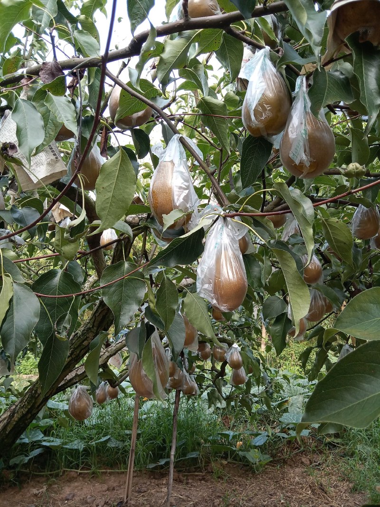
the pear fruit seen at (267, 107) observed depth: 861 mm
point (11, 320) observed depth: 894 mm
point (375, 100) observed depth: 763 mm
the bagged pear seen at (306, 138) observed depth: 856 mm
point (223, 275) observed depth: 930 mm
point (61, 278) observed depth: 1060 mm
